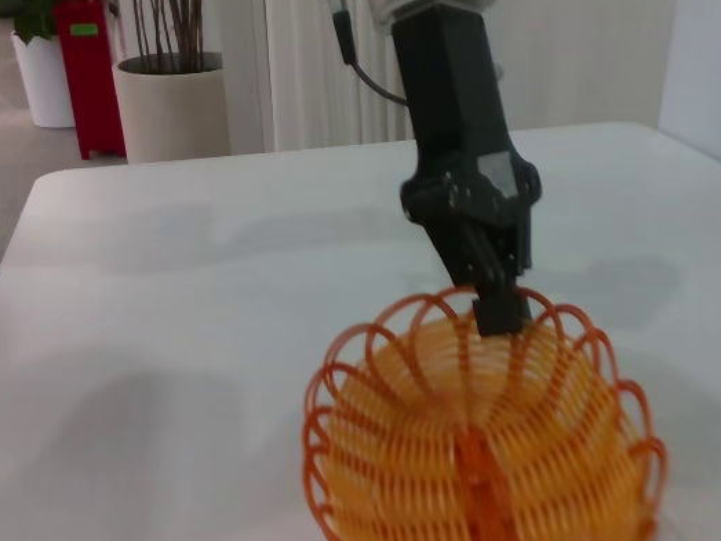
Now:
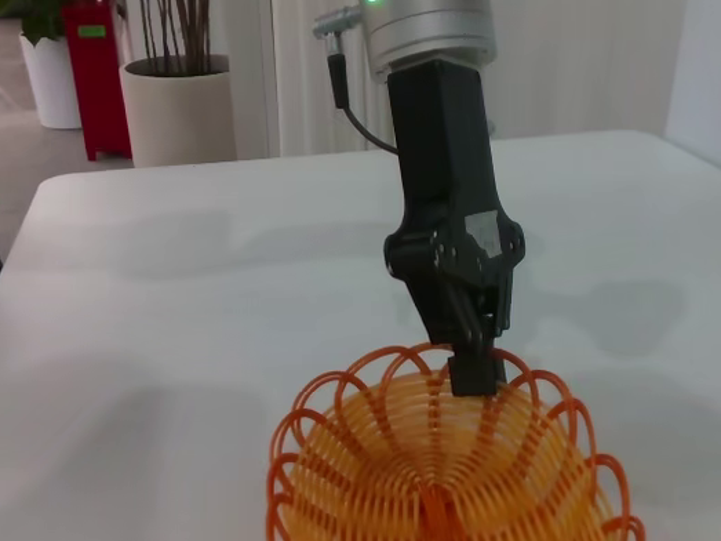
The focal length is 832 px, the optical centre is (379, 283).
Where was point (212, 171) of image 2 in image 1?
[207, 166]
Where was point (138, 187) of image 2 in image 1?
[133, 181]
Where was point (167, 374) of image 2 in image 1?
[165, 366]
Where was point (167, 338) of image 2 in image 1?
[164, 331]
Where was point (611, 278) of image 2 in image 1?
[605, 266]
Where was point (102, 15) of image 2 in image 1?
[94, 14]
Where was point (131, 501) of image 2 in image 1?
[131, 490]
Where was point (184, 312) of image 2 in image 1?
[181, 305]
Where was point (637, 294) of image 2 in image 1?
[631, 282]
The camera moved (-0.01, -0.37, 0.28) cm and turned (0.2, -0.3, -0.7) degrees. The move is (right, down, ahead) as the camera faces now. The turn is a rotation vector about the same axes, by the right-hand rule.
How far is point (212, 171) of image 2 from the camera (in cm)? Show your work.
Same point in image 1: (207, 166)
Lens distortion: small
Corrected for the turn = (207, 166) rotated by (-0.2, 0.3, 0.7) degrees = (213, 167)
Disparity in y = 167 − 171 = -4 px, too small to triangulate
Depth ≈ 77.7 cm
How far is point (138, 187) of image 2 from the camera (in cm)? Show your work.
Same point in image 1: (133, 181)
Lens distortion: small
Corrected for the turn = (133, 181) rotated by (-0.2, 0.3, 0.7) degrees = (139, 181)
Disparity in y = 181 − 187 = -6 px, too small to triangulate
Depth ≈ 74.3 cm
